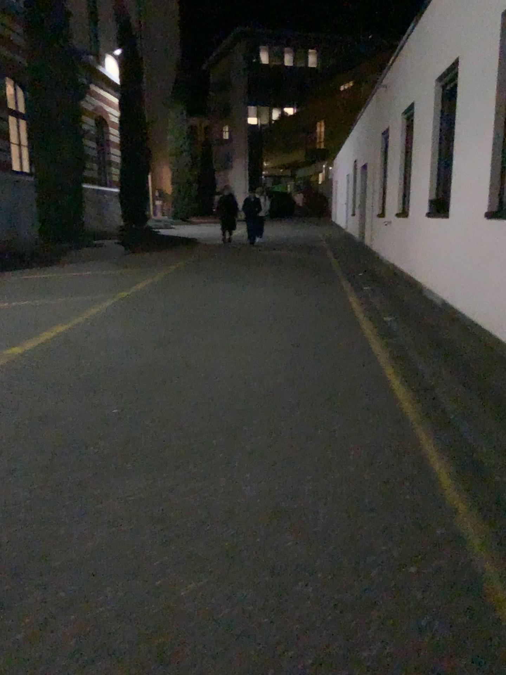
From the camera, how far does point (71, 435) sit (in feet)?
10.6

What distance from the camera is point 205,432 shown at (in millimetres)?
3334

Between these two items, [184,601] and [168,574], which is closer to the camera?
[184,601]

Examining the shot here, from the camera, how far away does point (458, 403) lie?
152 inches

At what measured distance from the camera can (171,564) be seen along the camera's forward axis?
2.14 meters

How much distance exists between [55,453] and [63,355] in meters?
1.82

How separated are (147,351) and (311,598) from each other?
10.7ft

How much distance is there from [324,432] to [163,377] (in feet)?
4.75

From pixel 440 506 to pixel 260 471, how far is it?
34.8 inches

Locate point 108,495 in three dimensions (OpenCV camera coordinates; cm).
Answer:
(-67, 77, 261)

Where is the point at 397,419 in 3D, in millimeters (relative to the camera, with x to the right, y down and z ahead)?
(954, 582, 3637)

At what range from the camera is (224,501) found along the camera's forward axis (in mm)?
2596

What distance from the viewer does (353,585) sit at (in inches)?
81.0

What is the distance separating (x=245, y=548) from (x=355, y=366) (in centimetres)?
266

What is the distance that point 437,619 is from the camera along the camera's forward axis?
6.24 ft

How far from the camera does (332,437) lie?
3342 millimetres

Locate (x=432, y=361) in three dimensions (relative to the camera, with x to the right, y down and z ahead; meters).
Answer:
(1.55, 0.27, 4.78)

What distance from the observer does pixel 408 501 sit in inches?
104

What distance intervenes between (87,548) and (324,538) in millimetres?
968
